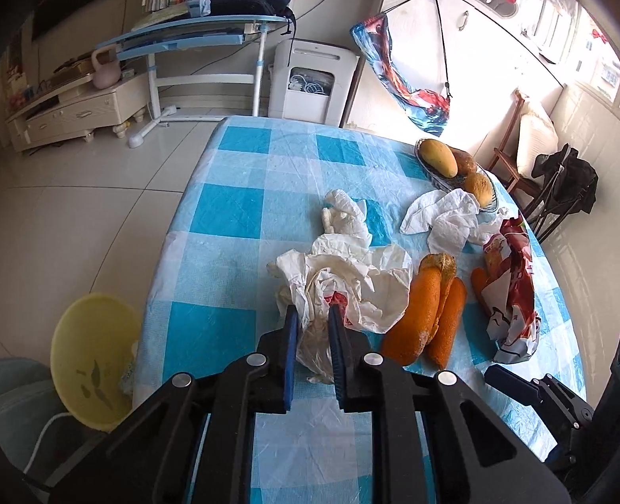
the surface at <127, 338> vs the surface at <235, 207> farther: The surface at <127, 338>
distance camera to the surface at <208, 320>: 13.6cm
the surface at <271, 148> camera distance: 24.9cm
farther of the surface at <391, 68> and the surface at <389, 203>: The surface at <391, 68>
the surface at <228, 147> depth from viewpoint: 23.7cm
